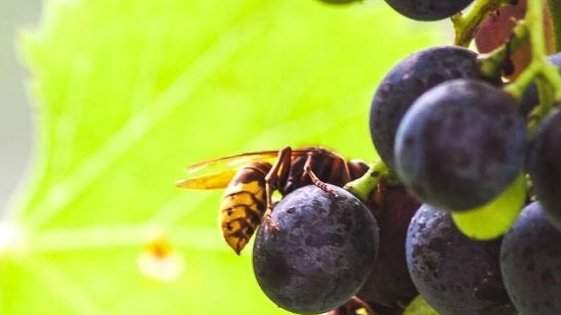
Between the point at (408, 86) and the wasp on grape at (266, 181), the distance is 3 centimeters.
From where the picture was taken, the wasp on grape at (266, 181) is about 21 centimeters away.
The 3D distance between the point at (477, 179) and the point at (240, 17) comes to 16 centimeters.
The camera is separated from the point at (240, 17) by 32 centimeters.
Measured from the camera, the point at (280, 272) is 20 centimeters away.
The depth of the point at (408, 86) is 19 centimeters.
